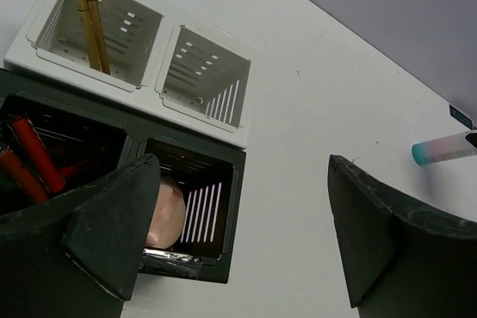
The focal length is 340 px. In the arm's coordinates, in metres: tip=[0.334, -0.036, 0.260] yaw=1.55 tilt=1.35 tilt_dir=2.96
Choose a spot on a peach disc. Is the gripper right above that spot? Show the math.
Peach disc: at (164, 211)
Where the gripper would land: (106, 222)
Gap right in the image ≈ 0.034 m
Gap up in the image ≈ 0.005 m
Image right, in the arm's axes = (cos(yaw), sin(yaw)) = (cos(1.55), sin(1.55)) = (0.021, 1.000)
Image up, in the arm's axes = (-sin(yaw), cos(yaw)) = (-1.000, 0.021)
Move = gap right · image right + gap up · image up = 0.034 · (0.021, 1.000) + 0.005 · (-1.000, 0.021) = (-0.004, 0.034) m
Goal = tip + move = (0.334, -0.036) + (-0.004, 0.034) = (0.330, -0.002) m
Length of the move = √((-0.004)² + 0.034²) = 0.034 m
Lined up (within 0.02 m)? 0.034 ≥ 0.02, so no
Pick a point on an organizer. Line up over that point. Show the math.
Organizer: at (235, 207)
Where the gripper would land: (106, 222)
Gap right in the image ≈ 0.071 m
Gap up in the image ≈ 0.004 m
Image right, in the arm's axes = (cos(yaw), sin(yaw)) = (cos(1.55), sin(1.55)) = (0.021, 1.000)
Image up, in the arm's axes = (-sin(yaw), cos(yaw)) = (-1.000, 0.021)
Move = gap right · image right + gap up · image up = 0.071 · (0.021, 1.000) + 0.004 · (-1.000, 0.021) = (-0.003, 0.071) m
Goal = tip + move = (0.334, -0.036) + (-0.003, 0.071) = (0.331, 0.035) m
Length of the move = √((-0.003)² + 0.071²) = 0.071 m
Already lined up (within 0.02 m)? 0.071 ≥ 0.02, so no
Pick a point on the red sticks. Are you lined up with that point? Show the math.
Red sticks: at (40, 153)
Where the gripper would land: (106, 222)
Gap right in the image ≈ -0.073 m
Gap up in the image ≈ 0.032 m
Image right, in the arm's axes = (cos(yaw), sin(yaw)) = (cos(1.55), sin(1.55)) = (0.021, 1.000)
Image up, in the arm's axes = (-sin(yaw), cos(yaw)) = (-1.000, 0.021)
Move = gap right · image right + gap up · image up = -0.073 · (0.021, 1.000) + 0.032 · (-1.000, 0.021) = (-0.034, -0.072) m
Goal = tip + move = (0.334, -0.036) + (-0.034, -0.072) = (0.300, -0.108) m
Length of the move = √((-0.034)² + (-0.072)²) = 0.080 m
Lined up (within 0.02 m)? 0.080 ≥ 0.02, so no
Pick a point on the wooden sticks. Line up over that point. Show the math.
Wooden sticks: at (89, 8)
Where the gripper would land: (106, 222)
Gap right in the image ≈ -0.067 m
Gap up in the image ≈ 0.151 m
Image right, in the arm's axes = (cos(yaw), sin(yaw)) = (cos(1.55), sin(1.55)) = (0.021, 1.000)
Image up, in the arm's axes = (-sin(yaw), cos(yaw)) = (-1.000, 0.021)
Move = gap right · image right + gap up · image up = -0.067 · (0.021, 1.000) + 0.151 · (-1.000, 0.021) = (-0.152, -0.064) m
Goal = tip + move = (0.334, -0.036) + (-0.152, -0.064) = (0.182, -0.100) m
Length of the move = √((-0.152)² + (-0.064)²) = 0.165 m
Already lined up (within 0.02 m)? 0.165 ≥ 0.02, so no
